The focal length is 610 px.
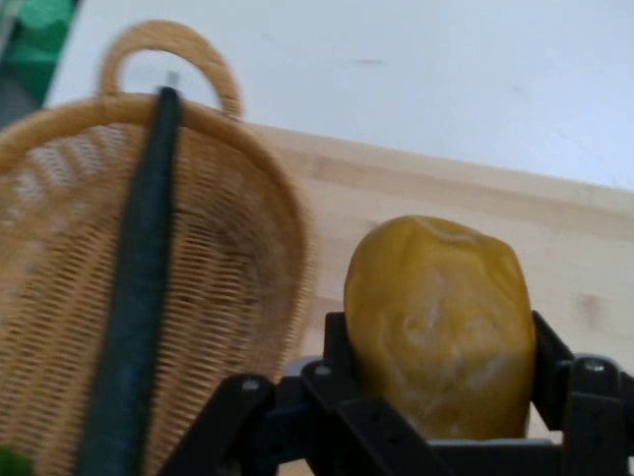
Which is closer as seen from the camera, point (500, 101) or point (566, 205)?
point (566, 205)

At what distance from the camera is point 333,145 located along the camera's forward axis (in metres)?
0.499

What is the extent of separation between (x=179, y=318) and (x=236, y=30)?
300 mm

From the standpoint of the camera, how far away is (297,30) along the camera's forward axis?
1.896 feet

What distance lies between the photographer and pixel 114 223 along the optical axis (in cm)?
46.8

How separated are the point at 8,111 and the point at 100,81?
15.72 inches

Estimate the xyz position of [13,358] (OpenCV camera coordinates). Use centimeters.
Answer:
(-20.4, 8.1, 41.9)

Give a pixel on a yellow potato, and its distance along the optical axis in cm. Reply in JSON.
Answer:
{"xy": [438, 324], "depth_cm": 14.9}

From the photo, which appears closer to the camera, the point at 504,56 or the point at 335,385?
the point at 335,385

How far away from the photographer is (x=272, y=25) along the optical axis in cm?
58.4

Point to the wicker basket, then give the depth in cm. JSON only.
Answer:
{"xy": [232, 257], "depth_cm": 44.4}

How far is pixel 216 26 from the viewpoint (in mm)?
590

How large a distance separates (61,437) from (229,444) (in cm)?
32.8

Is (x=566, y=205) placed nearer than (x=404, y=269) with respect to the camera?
No

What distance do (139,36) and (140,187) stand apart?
10.2 cm

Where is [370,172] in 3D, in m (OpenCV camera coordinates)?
(0.042, -0.052, 0.483)

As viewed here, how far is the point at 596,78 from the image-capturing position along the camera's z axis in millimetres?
515

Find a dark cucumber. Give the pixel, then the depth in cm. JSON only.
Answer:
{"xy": [136, 298], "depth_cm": 37.0}

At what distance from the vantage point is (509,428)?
14.9 cm

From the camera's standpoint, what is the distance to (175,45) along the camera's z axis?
0.403m
